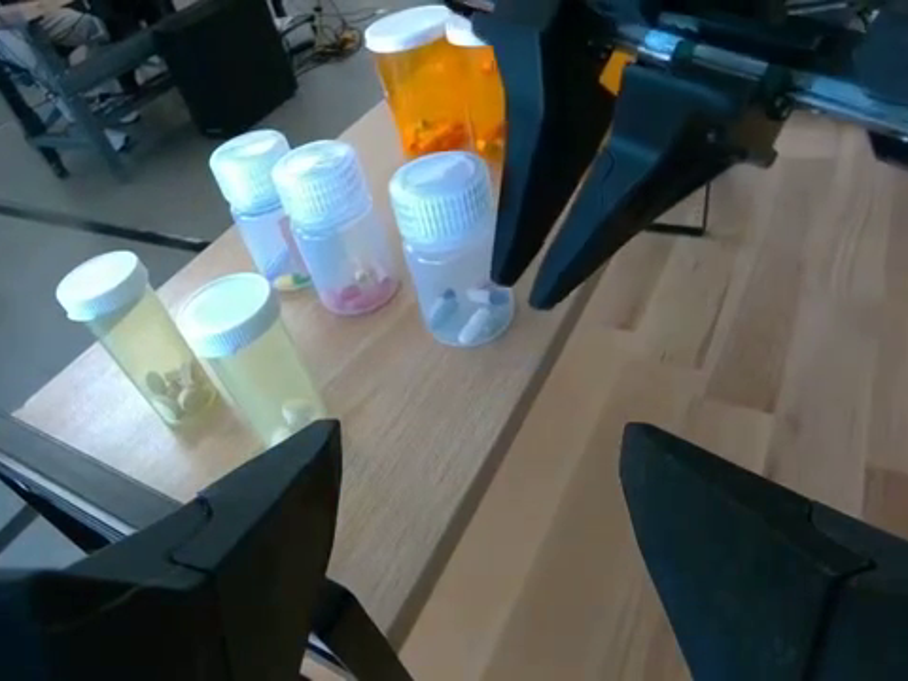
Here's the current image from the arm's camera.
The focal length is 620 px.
[request] gripper to the yellow-green medicine bottle at pixel (229, 318): go left or go right?
[reply] left
[request] Tell me the end-effector-frame translation to the white cap at pixel (106, 284). [cm]
[reply] 11.3 centimetres to the left, 0.9 centimetres up, 8.8 centimetres forward
[request] In the wrist image, what vertical offset does the yellow-green medicine bottle at pixel (229, 318) have from the end effector's pointing axis (cm)?
[reply] 0.8 centimetres up
